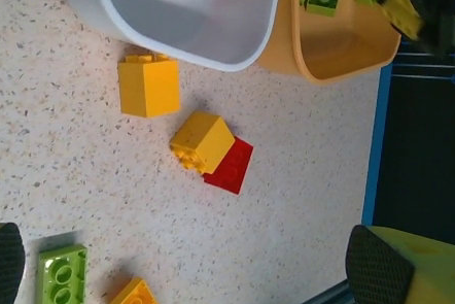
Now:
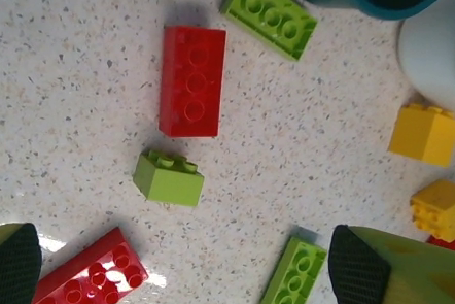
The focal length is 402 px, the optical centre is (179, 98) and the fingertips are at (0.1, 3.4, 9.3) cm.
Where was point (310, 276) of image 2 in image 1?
[80, 279]
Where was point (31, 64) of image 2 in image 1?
out of view
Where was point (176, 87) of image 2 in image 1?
out of view
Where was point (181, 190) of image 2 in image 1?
out of view
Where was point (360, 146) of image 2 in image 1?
[86, 124]
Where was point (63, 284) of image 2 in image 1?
out of view
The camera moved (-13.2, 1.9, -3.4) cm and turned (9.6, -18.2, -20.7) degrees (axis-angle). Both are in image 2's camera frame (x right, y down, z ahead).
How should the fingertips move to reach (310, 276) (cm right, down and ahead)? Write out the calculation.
Match in image 1: (80, 279)
Lens distortion: small
Corrected for the turn = (80, 279) rotated by (-9.6, 18.2, 20.7) degrees = (133, 327)
Parallax in x = 133 - 310 = -177 px
Pixels from centre = 133 - 179 = -46 px
Depth = (focal length * move right - pixels from centre * move ahead) / parallax = (402 * (-13.2) - (-46) * (-3.4)) / (-177) = (-5306.4 - 156.4) / (-177) = -5462.8 / (-177) = 30.9 cm
Right of the camera ~ 10.2 cm
Down from the camera ~ 13.8 cm
From the fingertips = (right, down, depth) - fingertips = (10.2, 13.8, 30.9) - (0.1, 3.4, 9.3) = (10.1, 10.4, 21.6) cm
Between the fingers? no
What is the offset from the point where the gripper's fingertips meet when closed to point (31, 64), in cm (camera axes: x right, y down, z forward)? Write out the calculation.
Match in image 1: out of view, so can't triangulate
Depth ~ 22.0 cm
Right of the camera = (x - centre x) * depth / focal length = (31 - 179) * 22.0 / 402 = -8.1 cm
Down from the camera = (y - centre y) * depth / focal length = (64 - 98) * 22.0 / 402 = -1.9 cm
From the fingertips = (right, down, depth) - fingertips = (-8.1, -1.9, 22.0) - (0.1, 3.4, 9.3) = (-8.2, -5.3, 12.7) cm
Between the fingers? no
